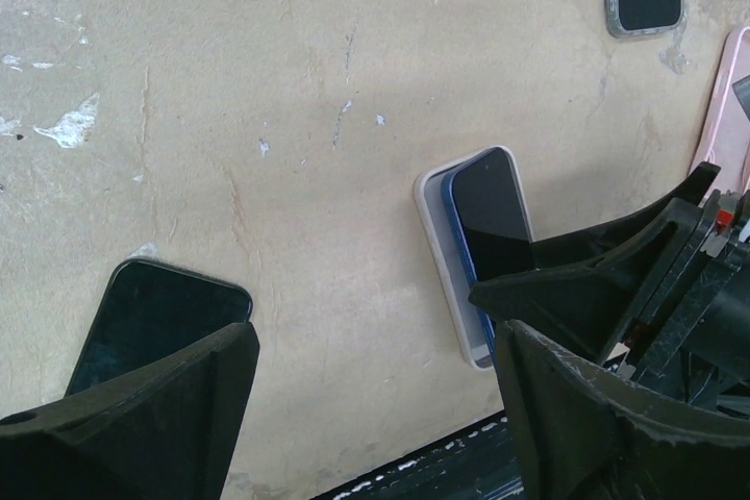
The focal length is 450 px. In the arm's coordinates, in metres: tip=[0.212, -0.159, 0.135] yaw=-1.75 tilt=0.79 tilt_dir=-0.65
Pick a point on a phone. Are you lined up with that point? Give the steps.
Phone: at (168, 306)
Going straight down, the gripper lands at: (296, 267)
Offset right in the picture ≈ -0.069 m
Offset up in the picture ≈ -0.014 m
Picture right, in the arm's axes = (cos(yaw), sin(yaw)) = (cos(-1.75), sin(-1.75)) = (-0.178, -0.984)
Picture up, in the arm's axes = (-sin(yaw), cos(yaw)) = (0.984, -0.178)
Move = offset right × picture right + offset up × picture up = -0.069 × (-0.178, -0.984) + (-0.014) × (0.984, -0.178) = (-0.001, 0.070) m
New position = tip + move = (0.212, -0.159) + (-0.001, 0.070) = (0.211, -0.089) m
Length of the move = √((-0.001)² + 0.070²) = 0.070 m
Lined up (within 0.02 m)? 0.070 ≥ 0.02, so no
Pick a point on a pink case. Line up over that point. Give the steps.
Pink case: at (729, 148)
Going straight down, the gripper lands at: (296, 267)
Offset right in the picture ≈ 0.399 m
Offset up in the picture ≈ 0.086 m
Picture right, in the arm's axes = (cos(yaw), sin(yaw)) = (cos(-1.75), sin(-1.75)) = (-0.178, -0.984)
Picture up, in the arm's axes = (-sin(yaw), cos(yaw)) = (0.984, -0.178)
Move = offset right × picture right + offset up × picture up = 0.399 × (-0.178, -0.984) + 0.086 × (0.984, -0.178) = (0.014, -0.408) m
New position = tip + move = (0.212, -0.159) + (0.014, -0.408) = (0.226, -0.567) m
Length of the move = √(0.014² + (-0.408)²) = 0.408 m
Already lined up (within 0.02 m)? 0.408 ≥ 0.02, so no
